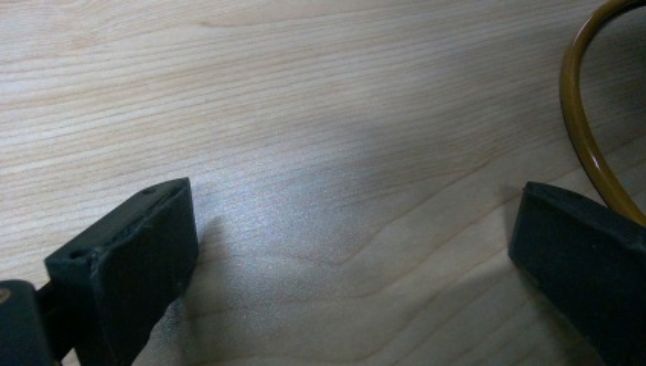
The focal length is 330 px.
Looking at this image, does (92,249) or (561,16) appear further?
(561,16)

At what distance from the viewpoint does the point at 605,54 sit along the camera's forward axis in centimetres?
15.5

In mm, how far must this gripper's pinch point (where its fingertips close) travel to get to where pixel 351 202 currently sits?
9

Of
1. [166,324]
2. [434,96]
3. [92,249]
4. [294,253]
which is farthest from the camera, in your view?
[434,96]

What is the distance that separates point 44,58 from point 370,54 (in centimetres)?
14.5

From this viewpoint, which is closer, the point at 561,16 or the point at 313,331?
the point at 313,331

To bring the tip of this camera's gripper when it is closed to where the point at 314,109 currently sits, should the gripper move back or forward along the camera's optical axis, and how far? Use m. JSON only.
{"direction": "forward", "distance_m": 0.024}

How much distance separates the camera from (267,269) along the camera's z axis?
0.111 metres

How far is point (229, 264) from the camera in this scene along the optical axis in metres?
0.112

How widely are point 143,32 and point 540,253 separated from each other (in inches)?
6.98

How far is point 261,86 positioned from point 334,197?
5.9 cm

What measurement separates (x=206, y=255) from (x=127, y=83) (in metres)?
0.084

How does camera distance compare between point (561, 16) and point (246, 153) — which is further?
point (561, 16)

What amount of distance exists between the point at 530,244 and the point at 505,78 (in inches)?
3.55

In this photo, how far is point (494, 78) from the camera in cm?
14.6

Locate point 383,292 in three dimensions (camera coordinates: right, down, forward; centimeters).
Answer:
(2.0, 3.6, 10.9)

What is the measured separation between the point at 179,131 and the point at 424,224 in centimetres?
10.1

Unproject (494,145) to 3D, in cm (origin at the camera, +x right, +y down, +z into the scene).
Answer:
(7.0, -1.5, 13.3)

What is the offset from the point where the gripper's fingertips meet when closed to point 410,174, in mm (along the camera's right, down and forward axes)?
(23, -10, 14)

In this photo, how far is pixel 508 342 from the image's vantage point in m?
0.105

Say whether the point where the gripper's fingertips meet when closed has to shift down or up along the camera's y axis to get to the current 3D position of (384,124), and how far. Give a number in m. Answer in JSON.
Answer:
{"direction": "up", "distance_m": 0.030}

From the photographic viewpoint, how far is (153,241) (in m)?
0.072

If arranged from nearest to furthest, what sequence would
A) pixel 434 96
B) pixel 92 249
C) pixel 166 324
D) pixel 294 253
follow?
pixel 92 249, pixel 166 324, pixel 294 253, pixel 434 96

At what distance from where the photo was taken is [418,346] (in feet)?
0.338

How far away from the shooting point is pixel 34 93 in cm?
13.6

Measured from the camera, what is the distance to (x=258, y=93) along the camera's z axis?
0.139 m

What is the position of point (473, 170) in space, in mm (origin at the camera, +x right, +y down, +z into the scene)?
(59, -5, 128)
